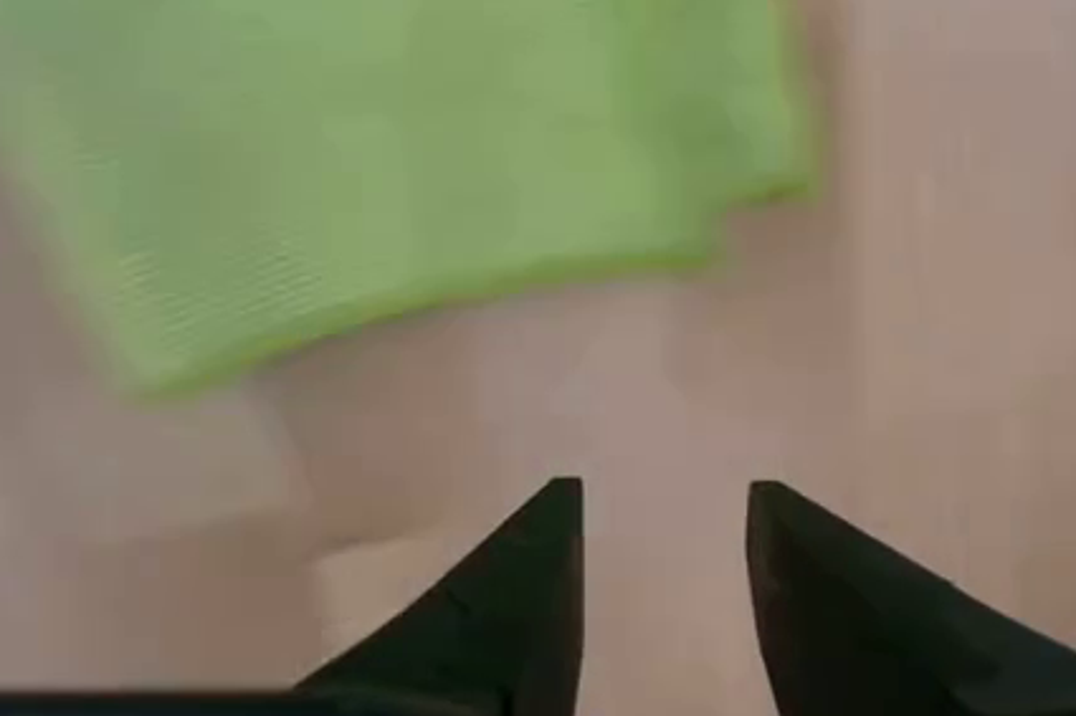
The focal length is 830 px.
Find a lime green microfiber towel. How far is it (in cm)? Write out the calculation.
Position in the image: (343, 127)
Endpoints: (8, 160), (808, 160)
Span in the image = 808 - 8 = 800 px
Physical span ≈ 16.1 cm
Distance from the camera = focal length * physical span / span in the image = 830 * 16.1 / 800 = 16.7 cm
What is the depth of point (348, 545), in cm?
19.3
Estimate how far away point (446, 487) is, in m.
0.193
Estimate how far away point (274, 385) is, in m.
0.178
